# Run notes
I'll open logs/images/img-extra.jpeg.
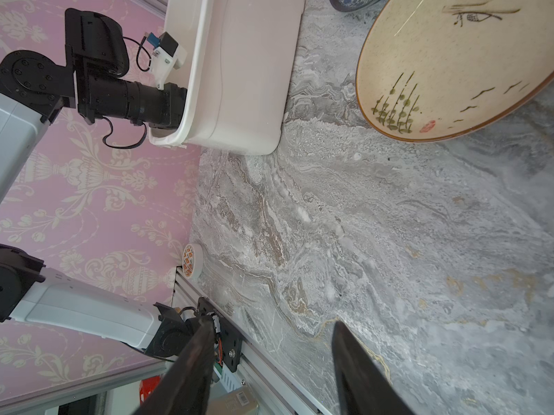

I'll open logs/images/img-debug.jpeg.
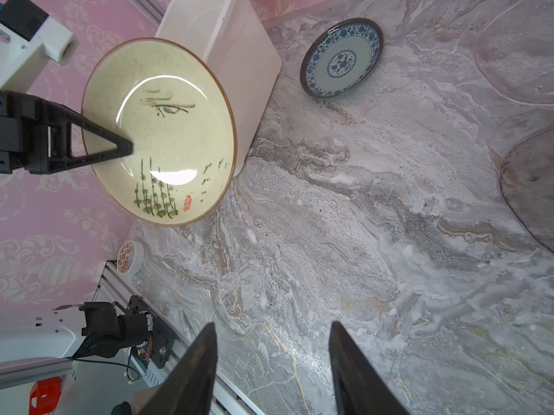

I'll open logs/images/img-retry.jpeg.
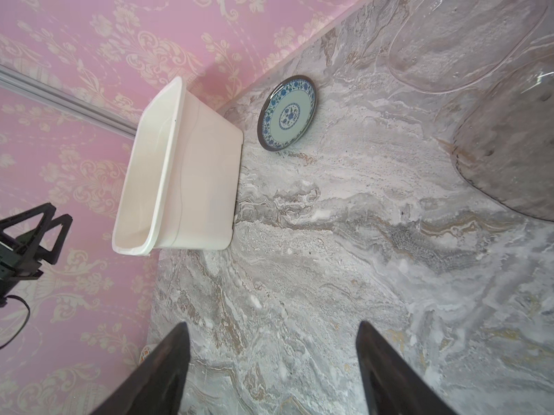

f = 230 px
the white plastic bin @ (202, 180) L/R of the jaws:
left
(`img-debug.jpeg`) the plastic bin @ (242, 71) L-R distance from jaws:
2.1 inches to the left
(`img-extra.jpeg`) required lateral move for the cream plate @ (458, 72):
right
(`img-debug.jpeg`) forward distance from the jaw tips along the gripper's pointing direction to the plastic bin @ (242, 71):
16.8 inches
